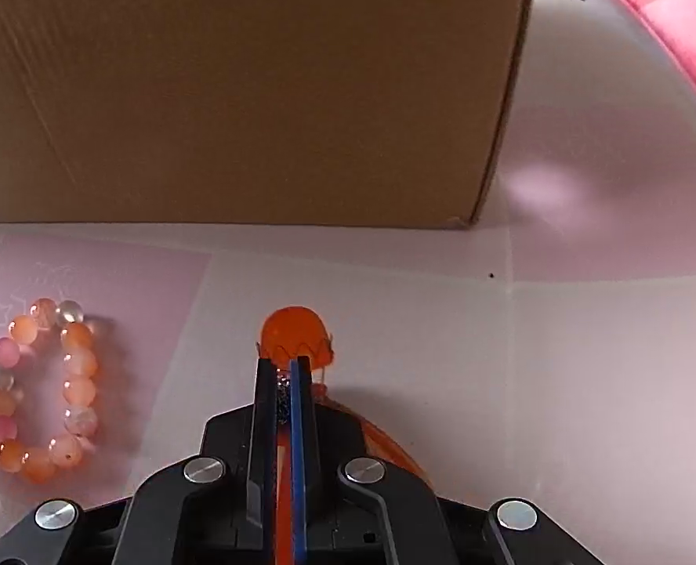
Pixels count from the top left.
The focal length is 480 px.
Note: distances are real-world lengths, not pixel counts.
Give me the direct distance from the spot at [491, 371] to the spot at [549, 145].
0.103 metres or so.

distance from camera to the spot at [549, 145]?
Approximately 0.181 metres.

What distance is there between the spot at [31, 530] and the spot at [476, 82]?
Somewhere around 0.135 metres.

Is the camera more than 0.2 metres away from the spot at [5, 82]? Reply YES or NO.
NO

Checking: how far is the spot at [491, 17] from my camera right now?
I'd say 0.097 metres.

Tell me how far into the scene the spot at [491, 371] sits, measured from the camera.
Close to 0.132 metres.

Work out how far the spot at [476, 82] is from the camera's viewpoint.
Somewhere near 0.113 metres.

